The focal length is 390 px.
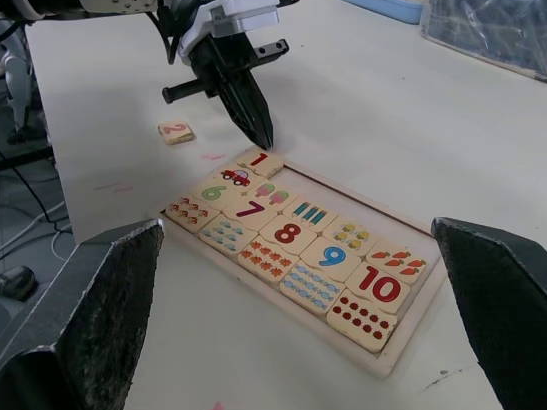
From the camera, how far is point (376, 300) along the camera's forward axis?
24.0 centimetres

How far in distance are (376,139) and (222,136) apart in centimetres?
15.4

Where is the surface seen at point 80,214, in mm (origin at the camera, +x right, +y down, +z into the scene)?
(-150, 7, 293)

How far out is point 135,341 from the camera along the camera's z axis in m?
0.079

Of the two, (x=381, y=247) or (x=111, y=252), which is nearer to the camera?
(x=111, y=252)

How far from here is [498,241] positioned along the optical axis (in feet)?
0.248

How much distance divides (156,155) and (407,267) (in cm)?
23.8

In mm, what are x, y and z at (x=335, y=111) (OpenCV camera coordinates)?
(68, -104, 433)

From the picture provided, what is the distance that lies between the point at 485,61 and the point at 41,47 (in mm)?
659

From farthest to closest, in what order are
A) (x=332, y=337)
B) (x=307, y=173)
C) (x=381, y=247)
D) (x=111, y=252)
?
1. (x=307, y=173)
2. (x=381, y=247)
3. (x=332, y=337)
4. (x=111, y=252)

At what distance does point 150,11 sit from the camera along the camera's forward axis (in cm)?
35.9

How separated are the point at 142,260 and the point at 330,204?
0.236 meters

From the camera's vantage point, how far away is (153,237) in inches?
3.73

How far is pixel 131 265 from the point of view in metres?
0.079

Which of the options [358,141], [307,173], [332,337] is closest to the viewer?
[332,337]

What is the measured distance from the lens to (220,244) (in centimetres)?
27.0

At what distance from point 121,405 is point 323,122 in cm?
37.3

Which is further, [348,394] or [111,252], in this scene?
[348,394]

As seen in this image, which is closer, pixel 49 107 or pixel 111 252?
pixel 111 252

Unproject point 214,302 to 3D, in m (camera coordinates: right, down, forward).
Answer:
(-0.037, 0.060, 0.236)

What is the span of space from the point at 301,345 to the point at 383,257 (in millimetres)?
89

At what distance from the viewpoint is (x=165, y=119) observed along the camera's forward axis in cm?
40.8

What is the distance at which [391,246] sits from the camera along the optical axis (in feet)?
0.904
